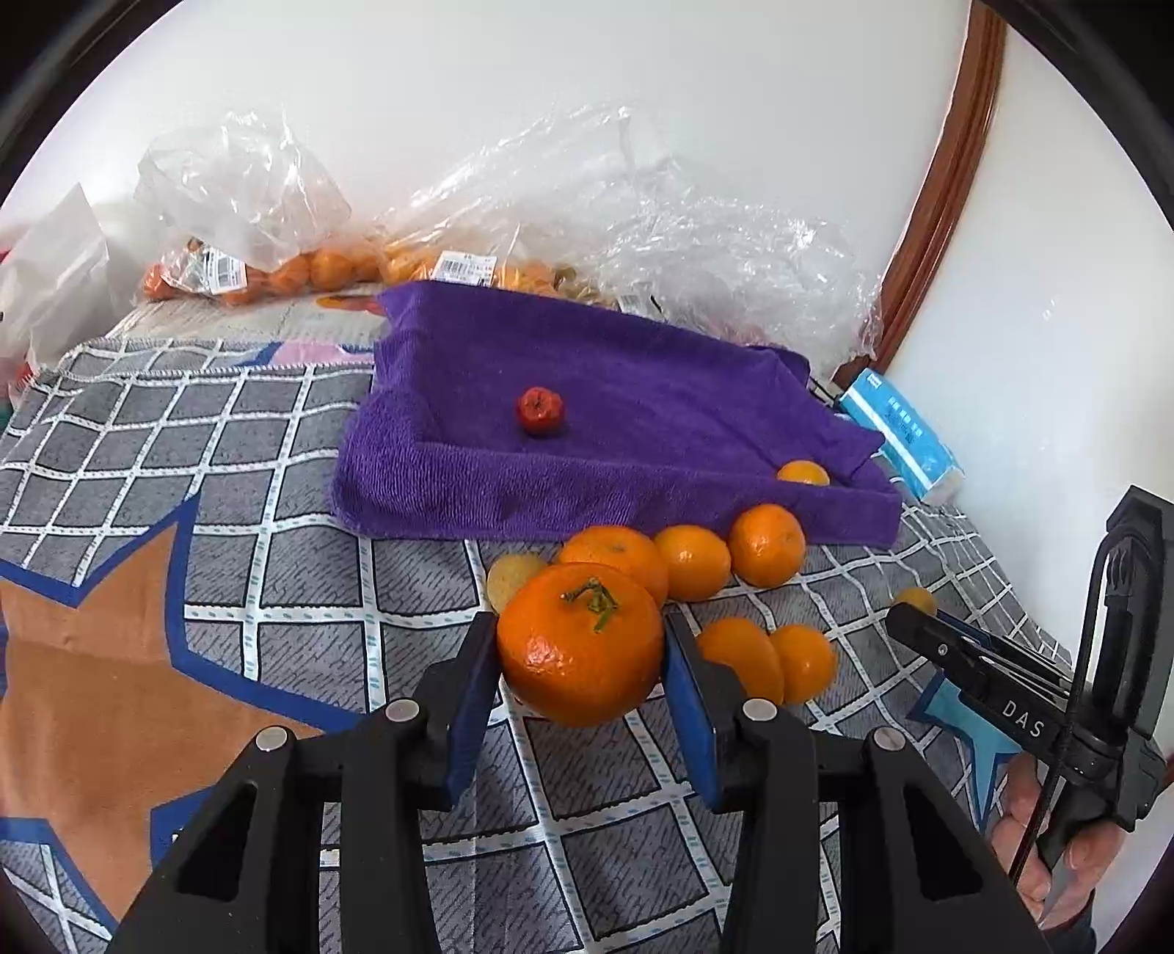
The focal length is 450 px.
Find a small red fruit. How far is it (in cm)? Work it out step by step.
Pixel: (540, 409)
Opposite edges: (516, 411), (563, 411)
Size in pixels = 563 - 516 = 47 px
Physical size ≈ 2.3 cm
Distance from the camera = focal length · physical size / size in pixels = 450 · 2.3 / 47 = 22.0 cm
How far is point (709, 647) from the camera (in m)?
0.146
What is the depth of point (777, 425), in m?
0.355
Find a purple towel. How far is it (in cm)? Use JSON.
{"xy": [682, 425], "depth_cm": 29.3}
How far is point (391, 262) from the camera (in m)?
0.337
